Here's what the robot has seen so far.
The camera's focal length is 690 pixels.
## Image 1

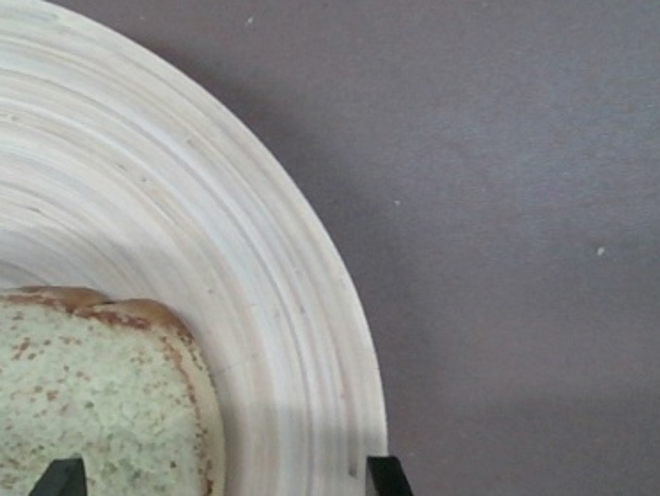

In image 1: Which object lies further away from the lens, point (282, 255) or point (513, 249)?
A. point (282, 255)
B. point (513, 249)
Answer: B. point (513, 249)
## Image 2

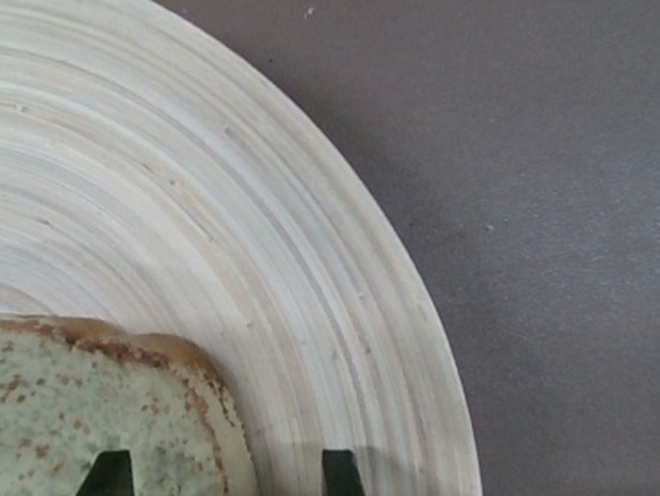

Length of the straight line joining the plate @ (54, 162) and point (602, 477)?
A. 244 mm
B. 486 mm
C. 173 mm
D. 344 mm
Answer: C. 173 mm
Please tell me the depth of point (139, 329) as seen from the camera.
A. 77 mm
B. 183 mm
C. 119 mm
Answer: B. 183 mm
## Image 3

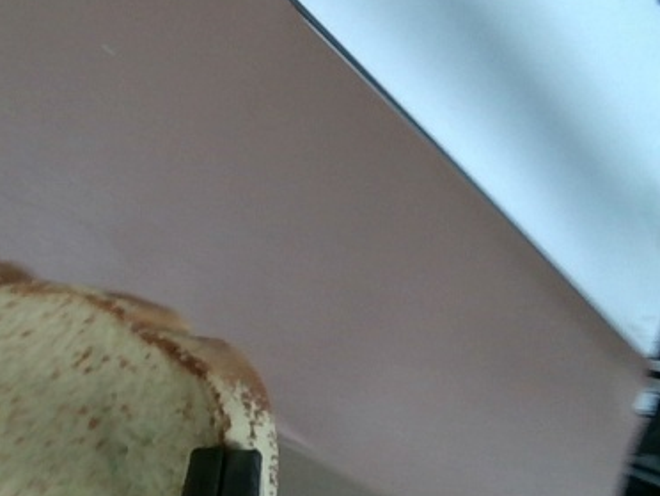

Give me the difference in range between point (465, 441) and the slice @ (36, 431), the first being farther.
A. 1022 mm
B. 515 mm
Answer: B. 515 mm
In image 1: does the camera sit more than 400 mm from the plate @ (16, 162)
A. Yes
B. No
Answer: B. No
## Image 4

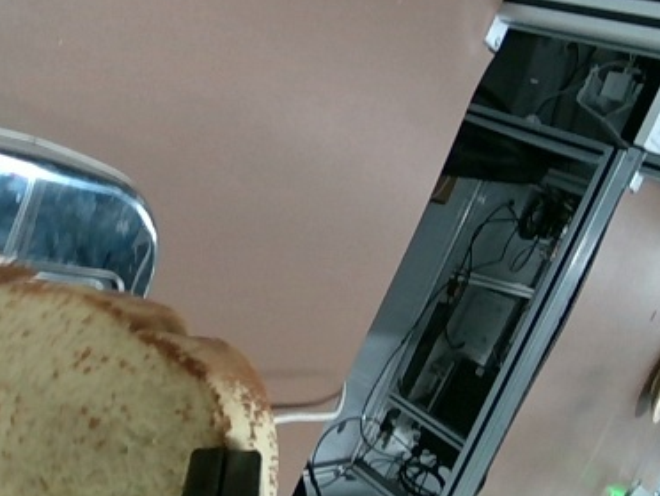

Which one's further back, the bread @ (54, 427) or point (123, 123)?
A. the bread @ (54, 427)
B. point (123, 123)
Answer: B. point (123, 123)
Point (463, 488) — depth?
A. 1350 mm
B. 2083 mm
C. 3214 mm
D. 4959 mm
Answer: A. 1350 mm
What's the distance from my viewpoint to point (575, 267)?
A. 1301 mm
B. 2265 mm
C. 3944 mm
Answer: A. 1301 mm
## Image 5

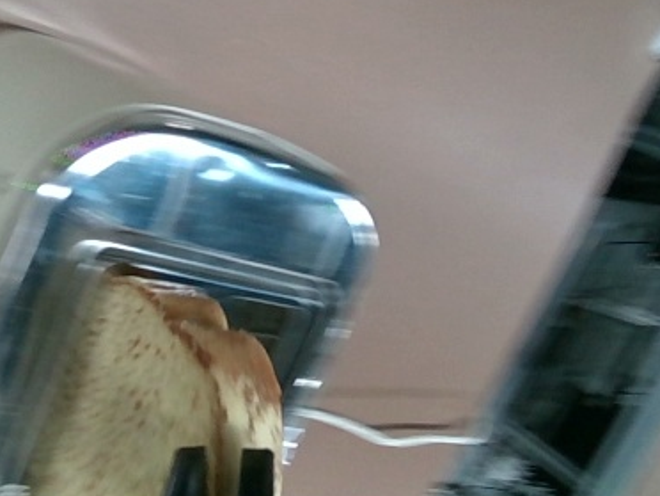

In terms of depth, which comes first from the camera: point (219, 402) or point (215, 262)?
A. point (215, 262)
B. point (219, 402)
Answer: B. point (219, 402)
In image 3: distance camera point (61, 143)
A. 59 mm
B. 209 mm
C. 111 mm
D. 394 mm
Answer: D. 394 mm
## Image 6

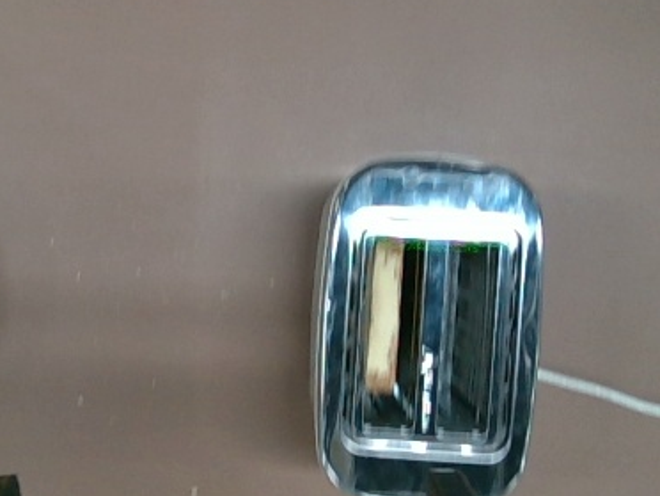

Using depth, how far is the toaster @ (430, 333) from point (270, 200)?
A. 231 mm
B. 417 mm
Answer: A. 231 mm
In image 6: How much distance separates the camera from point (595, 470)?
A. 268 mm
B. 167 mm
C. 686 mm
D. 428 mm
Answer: C. 686 mm
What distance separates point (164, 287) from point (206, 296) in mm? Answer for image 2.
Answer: 13 mm
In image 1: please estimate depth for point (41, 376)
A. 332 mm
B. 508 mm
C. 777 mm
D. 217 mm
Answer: D. 217 mm
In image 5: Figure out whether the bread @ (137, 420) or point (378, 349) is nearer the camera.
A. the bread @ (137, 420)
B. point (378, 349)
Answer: A. the bread @ (137, 420)
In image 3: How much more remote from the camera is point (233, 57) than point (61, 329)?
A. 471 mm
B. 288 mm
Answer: B. 288 mm
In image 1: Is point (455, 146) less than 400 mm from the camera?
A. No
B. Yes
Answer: B. Yes
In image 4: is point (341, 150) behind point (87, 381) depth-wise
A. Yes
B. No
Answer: A. Yes
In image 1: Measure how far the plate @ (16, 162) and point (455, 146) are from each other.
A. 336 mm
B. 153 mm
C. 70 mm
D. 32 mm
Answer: B. 153 mm
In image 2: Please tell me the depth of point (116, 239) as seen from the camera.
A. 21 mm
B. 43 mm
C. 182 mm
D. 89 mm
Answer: C. 182 mm
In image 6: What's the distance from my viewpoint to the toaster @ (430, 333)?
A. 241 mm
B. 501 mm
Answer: B. 501 mm
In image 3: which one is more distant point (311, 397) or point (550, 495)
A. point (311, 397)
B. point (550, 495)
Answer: B. point (550, 495)
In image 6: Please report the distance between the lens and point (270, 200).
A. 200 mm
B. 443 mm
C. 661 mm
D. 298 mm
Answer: C. 661 mm
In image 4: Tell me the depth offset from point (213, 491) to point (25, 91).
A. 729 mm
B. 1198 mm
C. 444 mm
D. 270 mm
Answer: D. 270 mm
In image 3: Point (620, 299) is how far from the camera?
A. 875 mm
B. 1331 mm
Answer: A. 875 mm
